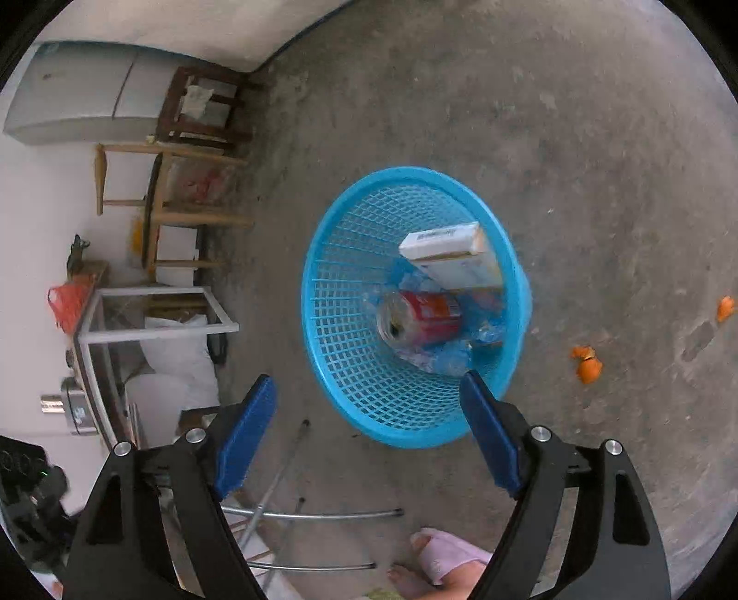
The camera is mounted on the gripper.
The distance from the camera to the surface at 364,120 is 52.1cm.
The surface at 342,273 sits 32.8cm from the camera.
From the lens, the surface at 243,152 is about 106.4cm away.
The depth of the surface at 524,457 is 6.2cm.
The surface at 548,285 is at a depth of 30.2cm.
